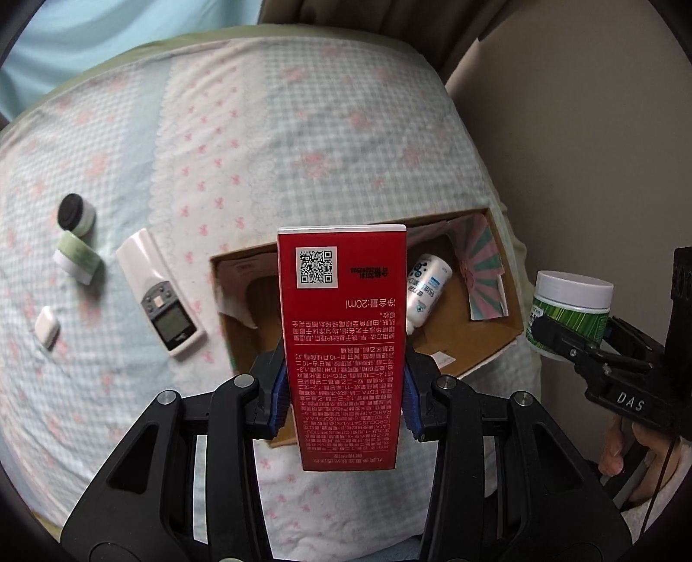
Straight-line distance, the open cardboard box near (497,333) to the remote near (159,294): 41 centimeters.
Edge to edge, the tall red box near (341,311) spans 4 centimeters.
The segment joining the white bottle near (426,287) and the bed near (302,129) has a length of 28 centimeters.
